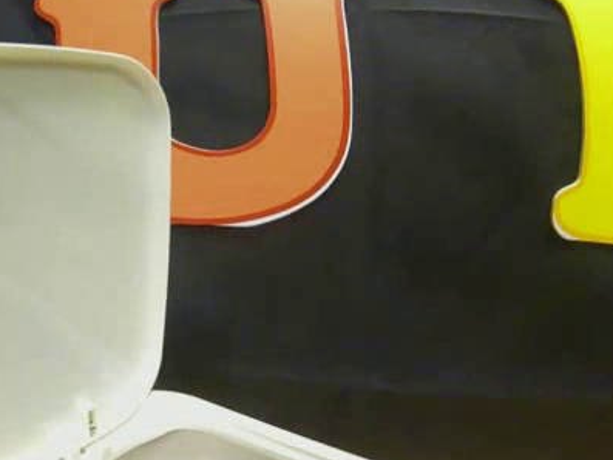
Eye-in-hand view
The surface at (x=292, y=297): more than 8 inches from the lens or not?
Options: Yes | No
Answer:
Yes
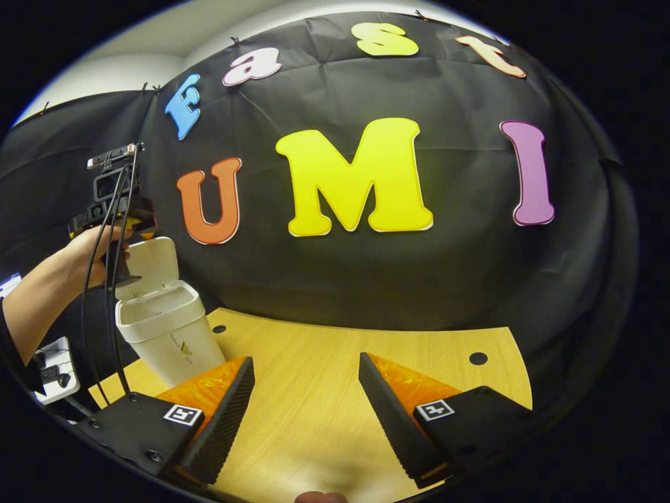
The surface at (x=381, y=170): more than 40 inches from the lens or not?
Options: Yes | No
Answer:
No
